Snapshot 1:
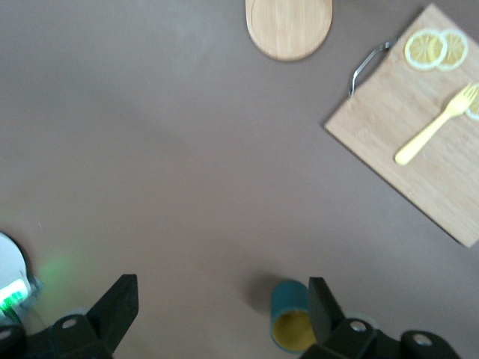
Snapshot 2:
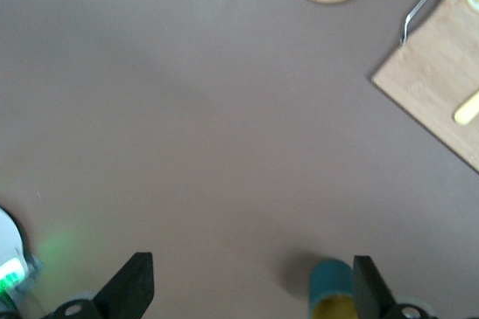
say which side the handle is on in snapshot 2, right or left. Right.
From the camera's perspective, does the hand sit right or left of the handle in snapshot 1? Left.
